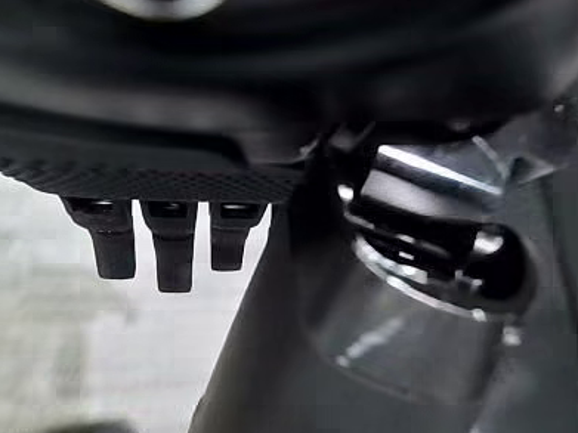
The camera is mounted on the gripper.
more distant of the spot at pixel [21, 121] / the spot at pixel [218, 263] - The spot at pixel [218, 263].
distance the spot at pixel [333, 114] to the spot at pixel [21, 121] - 41 mm.
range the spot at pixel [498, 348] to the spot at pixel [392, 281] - 23 mm.
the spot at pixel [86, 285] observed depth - 570 mm.
